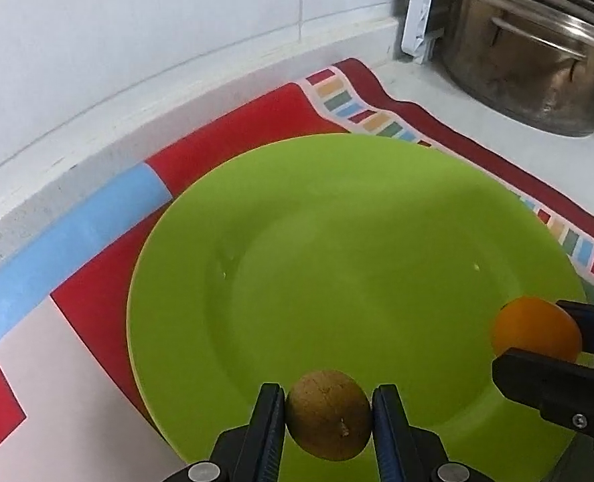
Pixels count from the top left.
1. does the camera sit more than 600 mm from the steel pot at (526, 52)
No.
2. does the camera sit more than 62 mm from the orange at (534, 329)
Yes.
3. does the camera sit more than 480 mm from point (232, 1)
No.
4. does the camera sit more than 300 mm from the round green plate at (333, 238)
No.
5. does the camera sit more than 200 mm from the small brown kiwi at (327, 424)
No.
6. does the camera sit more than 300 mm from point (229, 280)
No.
